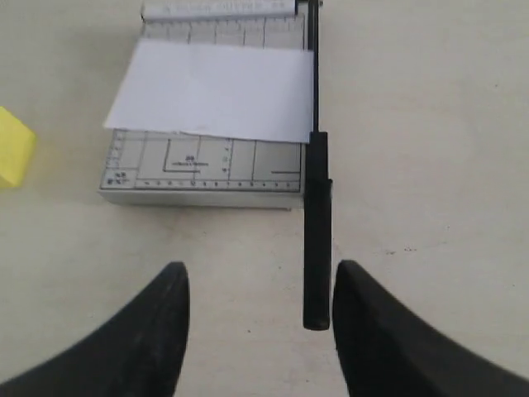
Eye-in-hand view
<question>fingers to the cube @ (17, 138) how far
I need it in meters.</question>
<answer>0.372</answer>
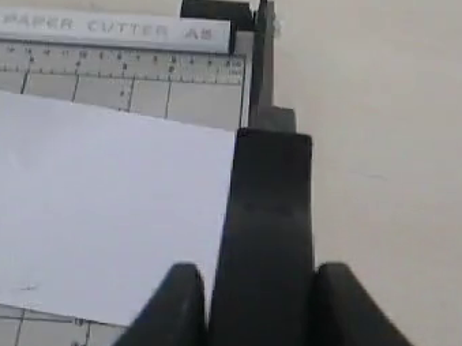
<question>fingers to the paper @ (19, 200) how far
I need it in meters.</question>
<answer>0.237</answer>
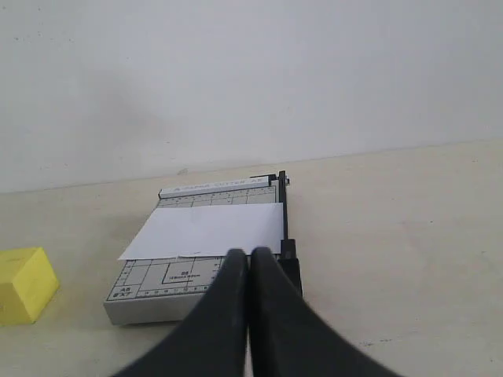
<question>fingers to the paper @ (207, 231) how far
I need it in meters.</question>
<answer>0.356</answer>
